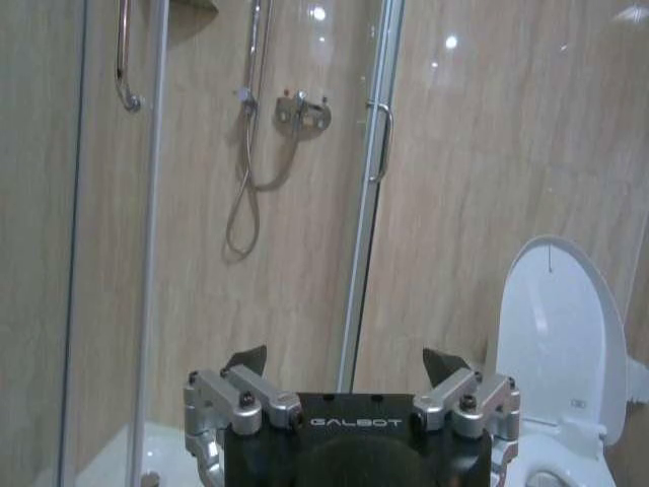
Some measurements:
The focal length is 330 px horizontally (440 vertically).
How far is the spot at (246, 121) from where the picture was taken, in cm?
The depth is 121.1 centimeters.
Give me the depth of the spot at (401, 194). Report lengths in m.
I'd estimate 1.252 meters.
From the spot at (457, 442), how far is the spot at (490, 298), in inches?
Approximately 50.5 inches.
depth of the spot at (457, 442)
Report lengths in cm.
Depth: 13.0 centimeters.
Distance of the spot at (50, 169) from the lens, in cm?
I'd say 80.2 centimeters.
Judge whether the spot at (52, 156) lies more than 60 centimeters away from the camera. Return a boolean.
true
